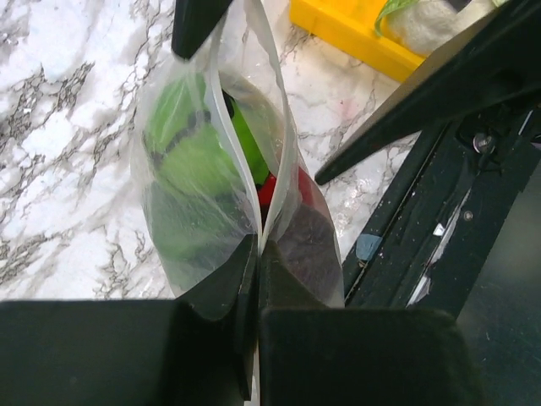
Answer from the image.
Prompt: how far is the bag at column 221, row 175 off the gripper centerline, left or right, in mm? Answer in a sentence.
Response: Measured sideways from the fingers, the position of the bag at column 221, row 175 is 18 mm left.

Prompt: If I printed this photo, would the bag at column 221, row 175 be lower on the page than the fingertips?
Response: No.

